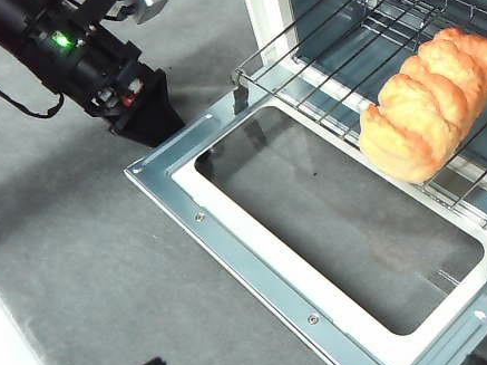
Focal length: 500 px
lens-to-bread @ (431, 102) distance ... 29.2 centimeters
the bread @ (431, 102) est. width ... 5.5 centimeters
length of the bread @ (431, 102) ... 10.2 centimeters
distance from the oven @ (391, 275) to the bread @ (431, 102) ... 13.3 centimeters
